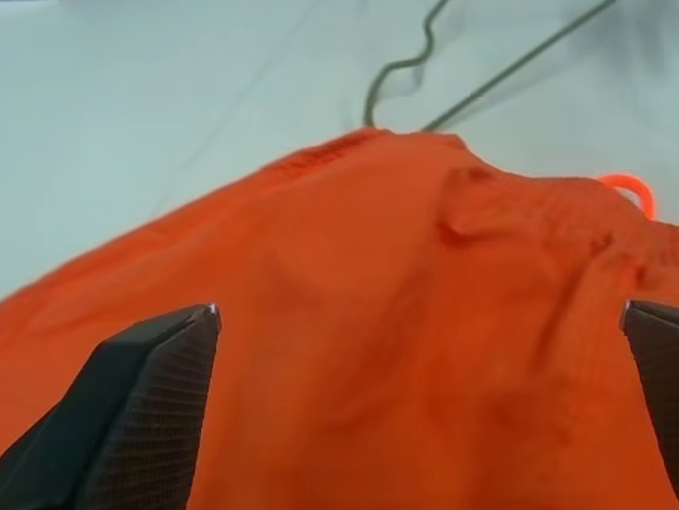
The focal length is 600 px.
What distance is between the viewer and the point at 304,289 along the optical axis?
0.699 feet

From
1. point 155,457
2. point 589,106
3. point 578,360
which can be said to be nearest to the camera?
point 155,457

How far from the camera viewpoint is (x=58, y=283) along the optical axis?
256 mm

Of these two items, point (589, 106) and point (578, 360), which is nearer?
point (578, 360)

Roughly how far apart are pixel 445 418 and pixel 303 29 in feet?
1.094

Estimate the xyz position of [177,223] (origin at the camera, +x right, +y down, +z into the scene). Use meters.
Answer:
(-0.071, -0.014, 0.269)

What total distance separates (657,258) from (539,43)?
0.691 feet

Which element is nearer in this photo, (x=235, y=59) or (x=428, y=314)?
(x=428, y=314)

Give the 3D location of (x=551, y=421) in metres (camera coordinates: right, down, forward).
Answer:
(0.068, 0.053, 0.186)

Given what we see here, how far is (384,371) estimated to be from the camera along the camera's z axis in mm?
199

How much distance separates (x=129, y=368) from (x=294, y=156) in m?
0.210

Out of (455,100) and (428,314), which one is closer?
(428,314)

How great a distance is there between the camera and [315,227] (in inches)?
8.93

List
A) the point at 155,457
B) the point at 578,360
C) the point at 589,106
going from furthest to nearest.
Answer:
the point at 589,106, the point at 578,360, the point at 155,457

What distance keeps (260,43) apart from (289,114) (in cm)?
9.9

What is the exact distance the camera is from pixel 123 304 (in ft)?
0.781

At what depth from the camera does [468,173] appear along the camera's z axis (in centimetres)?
23.5

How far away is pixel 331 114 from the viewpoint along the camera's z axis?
0.358 meters

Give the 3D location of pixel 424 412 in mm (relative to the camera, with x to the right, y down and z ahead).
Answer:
(28, 51, 192)

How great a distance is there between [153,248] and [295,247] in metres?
0.073

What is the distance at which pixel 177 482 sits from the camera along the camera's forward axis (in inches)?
3.25

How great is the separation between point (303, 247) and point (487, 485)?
0.104 metres

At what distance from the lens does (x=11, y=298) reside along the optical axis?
25.6 cm
